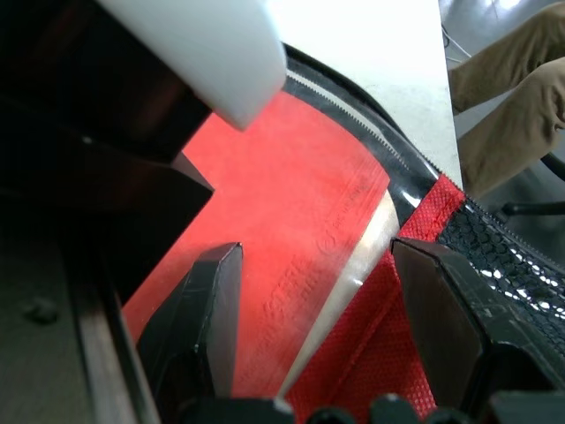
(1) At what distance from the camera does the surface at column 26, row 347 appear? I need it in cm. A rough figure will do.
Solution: about 4 cm
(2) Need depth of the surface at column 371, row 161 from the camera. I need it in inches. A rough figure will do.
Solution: about 6 in
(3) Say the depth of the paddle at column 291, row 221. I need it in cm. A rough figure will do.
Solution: about 12 cm
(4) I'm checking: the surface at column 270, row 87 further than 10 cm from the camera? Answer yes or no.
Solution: no
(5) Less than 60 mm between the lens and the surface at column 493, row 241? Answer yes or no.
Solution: no
